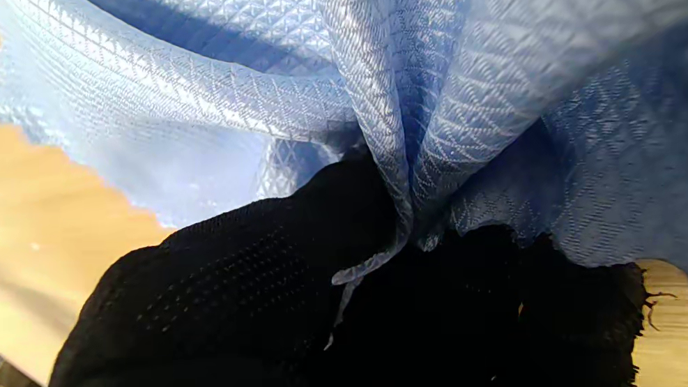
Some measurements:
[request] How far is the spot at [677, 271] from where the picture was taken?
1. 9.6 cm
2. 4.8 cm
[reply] 1.
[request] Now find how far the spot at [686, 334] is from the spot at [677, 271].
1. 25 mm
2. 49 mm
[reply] 1.
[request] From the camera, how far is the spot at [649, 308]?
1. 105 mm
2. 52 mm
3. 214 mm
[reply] 1.
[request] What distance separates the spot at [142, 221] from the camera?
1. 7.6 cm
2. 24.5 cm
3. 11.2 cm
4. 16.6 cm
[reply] 4.
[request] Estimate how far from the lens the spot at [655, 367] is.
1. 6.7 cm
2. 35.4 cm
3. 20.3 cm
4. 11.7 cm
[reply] 4.
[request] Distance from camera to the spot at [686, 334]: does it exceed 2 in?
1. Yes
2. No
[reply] 1.
